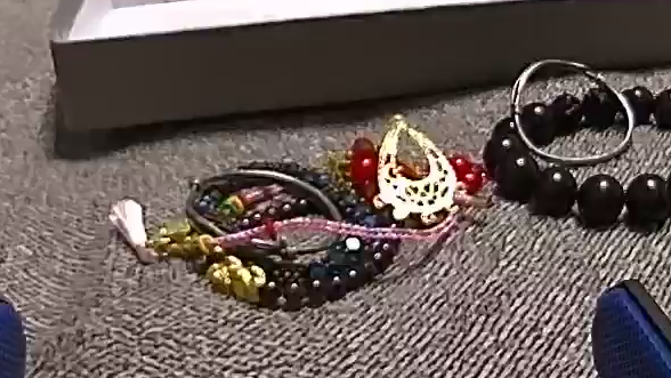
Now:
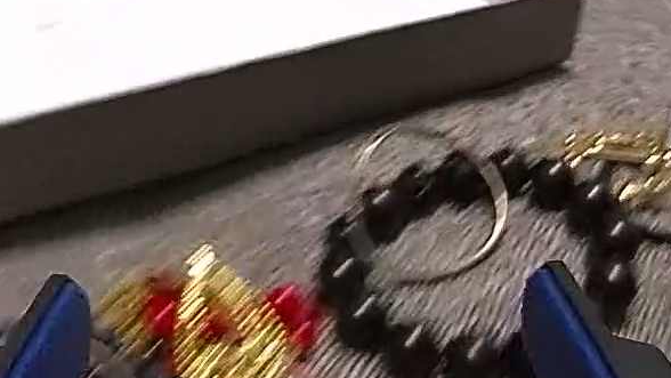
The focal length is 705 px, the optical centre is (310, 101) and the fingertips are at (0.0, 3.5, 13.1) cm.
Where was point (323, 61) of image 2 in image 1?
[497, 17]
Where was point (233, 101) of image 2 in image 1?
[429, 35]
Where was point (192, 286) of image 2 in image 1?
[388, 142]
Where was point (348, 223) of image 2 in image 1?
[511, 122]
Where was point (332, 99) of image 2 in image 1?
[504, 59]
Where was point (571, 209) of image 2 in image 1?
out of view
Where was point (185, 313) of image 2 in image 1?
[381, 159]
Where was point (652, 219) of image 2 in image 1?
out of view
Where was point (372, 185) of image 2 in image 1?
[531, 102]
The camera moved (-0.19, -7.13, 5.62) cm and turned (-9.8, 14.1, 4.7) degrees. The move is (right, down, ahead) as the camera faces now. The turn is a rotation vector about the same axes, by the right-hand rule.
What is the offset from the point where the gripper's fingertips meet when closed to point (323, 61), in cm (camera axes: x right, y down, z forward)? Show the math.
Same point in image 1: (497, 17)
Lens distortion: small
Corrected for the turn = (497, 17) rotated by (9.8, -14.1, -4.7) degrees = (310, -113)
Disparity in y = -113 - 61 = -174 px
Pixels from centre = -113 - 101 = -214 px
Depth = (focal length * move down - pixels from centre * move ahead) / disparity = (705 * (-7.13) - (-214) * 5.62) / (-174) = (-5026.65 - (-1202.68)) / (-174) = -3823.97 / (-174) = 22.0 cm
Right of the camera = (x - centre x) * depth / focal length = (323 - 310) * 22.0 / 705 = 0.4 cm
Down from the camera = (y - centre y) * depth / focal length = (61 - 101) * 22.0 / 705 = -1.2 cm
Offset = (right, down, depth) - fingertips = (0.4, -1.2, 22.0) - (0.0, 3.5, 13.1) = (0.4, -4.7, 8.9) cm
Between the fingers? no
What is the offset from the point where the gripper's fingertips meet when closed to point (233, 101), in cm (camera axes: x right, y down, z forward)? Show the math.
Same point in image 1: (429, 35)
Lens distortion: small
Corrected for the turn = (429, 35) rotated by (9.8, -14.1, -4.7) degrees = (244, -92)
Disparity in y = -92 - 101 = -193 px
Pixels from centre = -92 - 101 = -193 px
Depth = (focal length * move down - pixels from centre * move ahead) / disparity = (705 * (-7.13) - (-193) * 5.62) / (-193) = (-5026.65 - (-1084.66)) / (-193) = -3941.99 / (-193) = 20.4 cm
Right of the camera = (x - centre x) * depth / focal length = (233 - 310) * 20.4 / 705 = -2.2 cm
Down from the camera = (y - centre y) * depth / focal length = (101 - 101) * 20.4 / 705 = 0.0 cm
Offset = (right, down, depth) - fingertips = (-2.2, 0.0, 20.4) - (0.0, 3.5, 13.1) = (-2.2, -3.5, 7.3) cm
Between the fingers? no
